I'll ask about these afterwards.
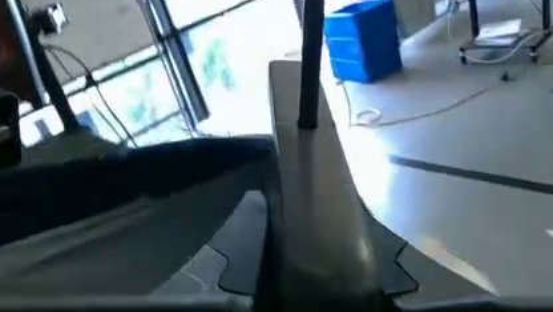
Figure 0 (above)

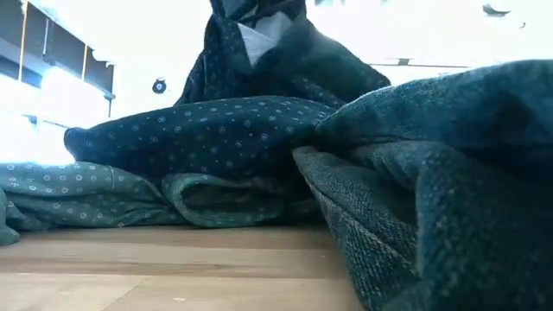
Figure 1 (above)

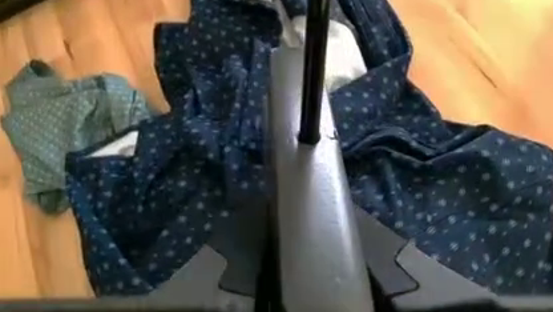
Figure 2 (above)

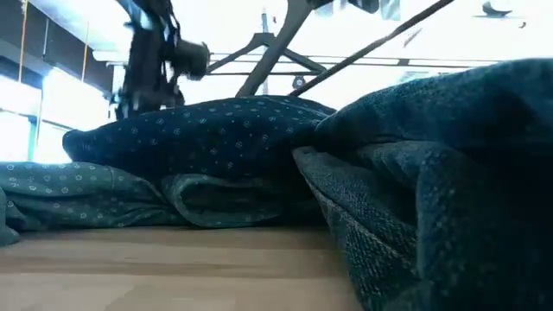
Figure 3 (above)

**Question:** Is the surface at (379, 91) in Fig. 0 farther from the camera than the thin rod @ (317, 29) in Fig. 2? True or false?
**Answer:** True

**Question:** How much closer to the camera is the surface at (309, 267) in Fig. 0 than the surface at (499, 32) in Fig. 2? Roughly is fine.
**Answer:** 0.3 metres

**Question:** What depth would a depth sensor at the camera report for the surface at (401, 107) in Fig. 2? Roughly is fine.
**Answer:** Roughly 0.4 metres

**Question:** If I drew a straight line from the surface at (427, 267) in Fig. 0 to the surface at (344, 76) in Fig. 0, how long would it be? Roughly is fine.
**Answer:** Roughly 3.9 metres

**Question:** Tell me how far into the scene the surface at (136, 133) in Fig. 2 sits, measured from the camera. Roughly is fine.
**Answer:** Roughly 0.4 metres

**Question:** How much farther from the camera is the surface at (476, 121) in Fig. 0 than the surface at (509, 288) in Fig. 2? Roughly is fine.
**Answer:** 2.4 metres

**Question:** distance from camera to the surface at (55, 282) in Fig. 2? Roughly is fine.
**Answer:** Roughly 0.4 metres

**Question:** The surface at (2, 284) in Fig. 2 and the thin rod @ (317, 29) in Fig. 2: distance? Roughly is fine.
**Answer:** Roughly 0.4 metres

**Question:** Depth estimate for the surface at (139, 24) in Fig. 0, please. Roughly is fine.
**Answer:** Roughly 3.2 metres

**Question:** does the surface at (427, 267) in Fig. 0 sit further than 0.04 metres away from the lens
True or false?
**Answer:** True

